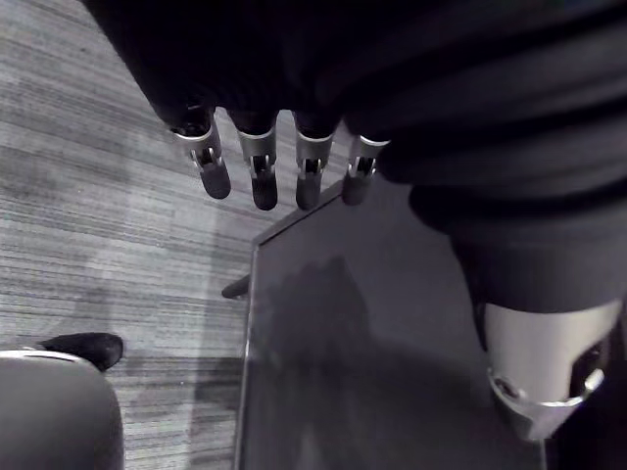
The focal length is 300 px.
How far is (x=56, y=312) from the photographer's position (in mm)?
492

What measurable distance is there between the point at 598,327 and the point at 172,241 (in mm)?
643

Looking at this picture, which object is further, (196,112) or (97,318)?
(97,318)

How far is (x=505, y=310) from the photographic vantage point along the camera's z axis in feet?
0.29

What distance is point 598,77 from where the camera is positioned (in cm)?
4.4

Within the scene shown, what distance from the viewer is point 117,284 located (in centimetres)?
54.2

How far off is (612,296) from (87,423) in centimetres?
21.2

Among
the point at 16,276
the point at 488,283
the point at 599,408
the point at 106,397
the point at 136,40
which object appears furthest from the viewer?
the point at 16,276

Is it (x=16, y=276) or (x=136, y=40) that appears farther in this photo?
(x=16, y=276)

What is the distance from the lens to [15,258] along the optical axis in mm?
474

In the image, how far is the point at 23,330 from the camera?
467 millimetres

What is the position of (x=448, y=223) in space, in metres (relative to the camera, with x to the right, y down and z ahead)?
(0.035, -0.006, 0.081)

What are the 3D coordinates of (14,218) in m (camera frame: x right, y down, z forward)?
(-0.506, -0.041, 0.480)

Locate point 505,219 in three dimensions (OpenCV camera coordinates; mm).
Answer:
(42, -5, 68)

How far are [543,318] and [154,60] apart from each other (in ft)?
0.39

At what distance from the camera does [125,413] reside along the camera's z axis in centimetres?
52.0

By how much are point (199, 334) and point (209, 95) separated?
1.992ft

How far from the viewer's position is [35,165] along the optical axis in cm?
50.6

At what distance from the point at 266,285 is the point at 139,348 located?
33.1 centimetres

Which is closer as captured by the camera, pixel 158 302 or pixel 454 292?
pixel 454 292

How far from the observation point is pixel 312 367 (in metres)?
0.29

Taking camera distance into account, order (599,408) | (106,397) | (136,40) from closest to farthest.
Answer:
1. (136,40)
2. (599,408)
3. (106,397)

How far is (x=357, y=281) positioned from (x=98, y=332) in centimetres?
51.1
